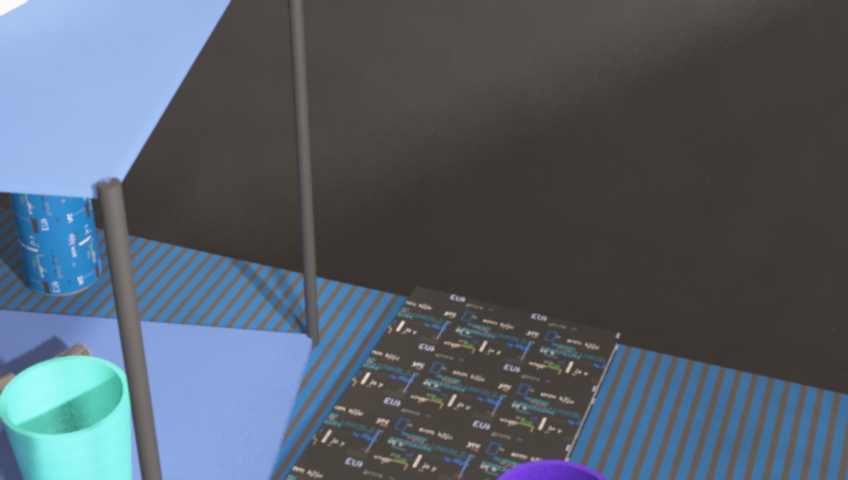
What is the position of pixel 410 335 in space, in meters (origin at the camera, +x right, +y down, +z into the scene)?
(-0.009, 0.064, 0.902)

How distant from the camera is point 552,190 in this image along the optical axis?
1.241 metres

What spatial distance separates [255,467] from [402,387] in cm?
11.1

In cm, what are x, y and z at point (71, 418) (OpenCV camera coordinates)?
(-19.3, 9.8, 74.1)

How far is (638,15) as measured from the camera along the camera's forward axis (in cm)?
112.1

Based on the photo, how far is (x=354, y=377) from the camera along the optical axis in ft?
2.844

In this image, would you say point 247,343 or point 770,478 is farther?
point 247,343

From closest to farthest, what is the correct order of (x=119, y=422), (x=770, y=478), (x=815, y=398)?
(x=119, y=422)
(x=770, y=478)
(x=815, y=398)

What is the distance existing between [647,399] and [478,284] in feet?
1.558

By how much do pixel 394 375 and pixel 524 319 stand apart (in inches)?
4.17

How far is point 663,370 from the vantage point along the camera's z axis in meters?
0.890

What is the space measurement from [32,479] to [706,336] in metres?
0.736

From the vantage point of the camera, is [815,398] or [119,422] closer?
[119,422]

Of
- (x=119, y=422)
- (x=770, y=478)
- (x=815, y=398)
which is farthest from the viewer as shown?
(x=815, y=398)

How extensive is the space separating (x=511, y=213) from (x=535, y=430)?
468 mm

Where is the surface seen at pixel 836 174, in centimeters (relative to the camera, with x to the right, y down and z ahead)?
(34.6, -5.5, 113.3)

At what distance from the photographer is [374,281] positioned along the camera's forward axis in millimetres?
1374

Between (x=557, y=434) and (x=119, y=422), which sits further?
(x=557, y=434)

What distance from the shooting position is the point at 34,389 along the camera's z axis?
28.40 inches

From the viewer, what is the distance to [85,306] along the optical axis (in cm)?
94.7

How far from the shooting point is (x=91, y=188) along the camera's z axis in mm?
484

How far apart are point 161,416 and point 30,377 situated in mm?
136

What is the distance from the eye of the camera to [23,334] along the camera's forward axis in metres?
0.909
